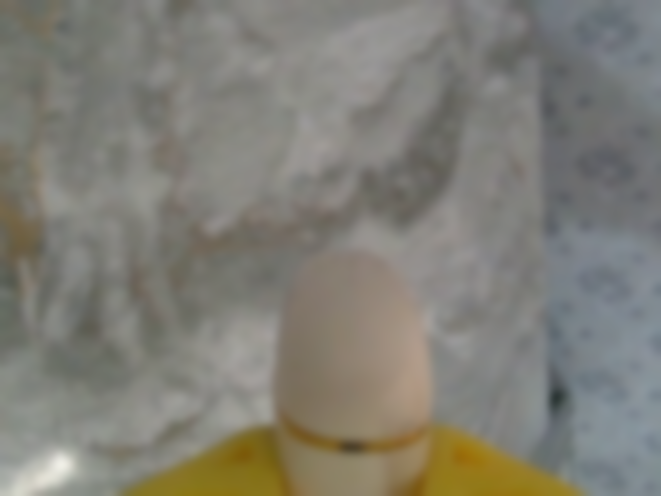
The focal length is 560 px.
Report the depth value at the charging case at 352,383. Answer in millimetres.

69 mm.

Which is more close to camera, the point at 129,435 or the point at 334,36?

The point at 129,435.

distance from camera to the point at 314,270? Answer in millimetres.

83 mm.

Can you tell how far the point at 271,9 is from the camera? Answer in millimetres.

200 mm.

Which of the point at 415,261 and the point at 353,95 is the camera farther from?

The point at 415,261.

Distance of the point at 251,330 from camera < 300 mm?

Yes.

